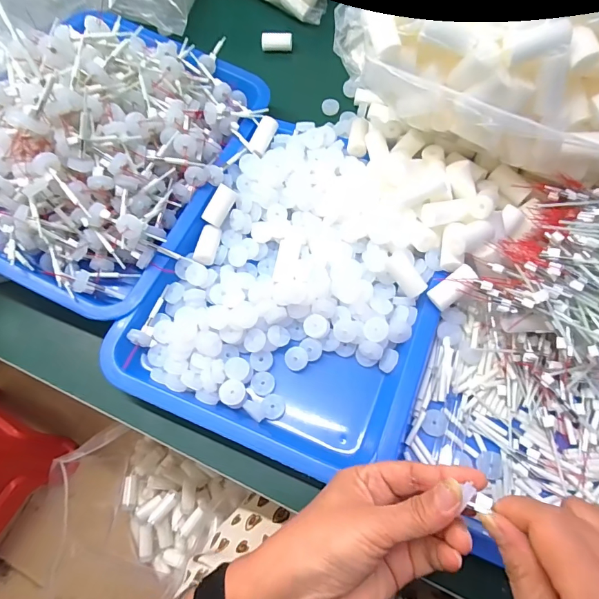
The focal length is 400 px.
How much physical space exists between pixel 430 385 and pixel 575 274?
139mm

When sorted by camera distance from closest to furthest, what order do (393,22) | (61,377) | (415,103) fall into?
(393,22)
(415,103)
(61,377)

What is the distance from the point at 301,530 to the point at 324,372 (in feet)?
0.49

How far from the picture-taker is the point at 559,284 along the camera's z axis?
1.011 ft

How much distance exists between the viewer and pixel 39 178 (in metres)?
0.34

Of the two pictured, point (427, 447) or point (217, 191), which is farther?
point (217, 191)

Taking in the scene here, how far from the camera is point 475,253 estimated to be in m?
0.34

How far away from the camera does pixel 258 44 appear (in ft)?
1.83

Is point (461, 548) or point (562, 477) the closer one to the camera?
point (461, 548)

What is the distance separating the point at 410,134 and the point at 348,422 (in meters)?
0.28

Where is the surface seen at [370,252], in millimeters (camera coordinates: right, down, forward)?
(67, -45, 380)

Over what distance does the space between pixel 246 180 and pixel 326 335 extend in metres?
0.18

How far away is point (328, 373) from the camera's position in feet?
1.19

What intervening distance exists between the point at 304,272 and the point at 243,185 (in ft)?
0.39

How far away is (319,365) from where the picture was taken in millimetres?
363

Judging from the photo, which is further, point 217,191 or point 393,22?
point 217,191

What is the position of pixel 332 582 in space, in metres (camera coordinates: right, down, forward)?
(0.018, 0.151, 0.214)

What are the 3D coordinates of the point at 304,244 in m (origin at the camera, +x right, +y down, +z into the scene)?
(0.005, -0.053, 0.388)

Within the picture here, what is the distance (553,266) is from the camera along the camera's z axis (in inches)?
12.20

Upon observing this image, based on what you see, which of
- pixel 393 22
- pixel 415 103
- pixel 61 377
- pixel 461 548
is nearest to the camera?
pixel 461 548

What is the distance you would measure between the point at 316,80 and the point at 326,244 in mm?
306

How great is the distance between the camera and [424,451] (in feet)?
1.06

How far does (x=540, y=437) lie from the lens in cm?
32.2
